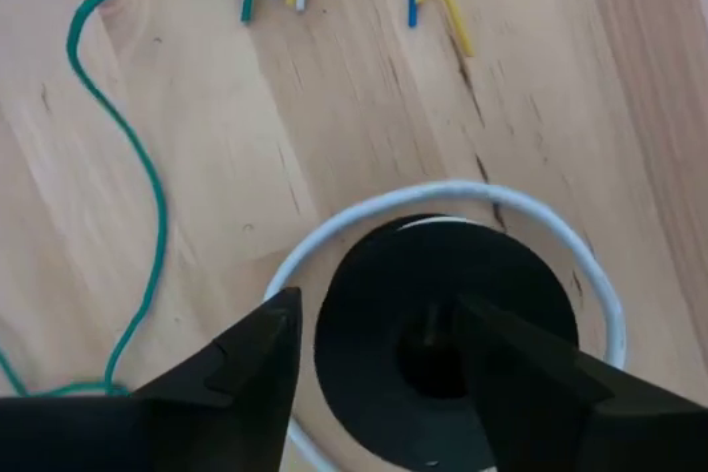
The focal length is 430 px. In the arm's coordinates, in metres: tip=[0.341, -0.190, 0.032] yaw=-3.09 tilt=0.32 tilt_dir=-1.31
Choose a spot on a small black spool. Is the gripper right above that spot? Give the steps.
Small black spool: pixel (387, 354)
Spot straight below the gripper: (381, 301)
Error right in the picture ≈ 0.001 m
Error up in the picture ≈ -0.015 m
Picture right, in the arm's axes = (cos(yaw), sin(yaw)) = (cos(-3.09), sin(-3.09)) = (-0.999, -0.052)
Picture up, in the arm's axes = (-sin(yaw), cos(yaw)) = (0.052, -0.999)
Move = error right · picture right + error up · picture up = 0.001 · (-0.999, -0.052) + (-0.015) · (0.052, -0.999) = (-0.002, 0.015) m
Goal = tip + move = (0.341, -0.190) + (-0.002, 0.015) = (0.339, -0.175) m
Length of the move = √((-0.002)² + 0.015²) = 0.015 m
Lined up (within 0.02 m)? 0.015 < 0.02, so yes
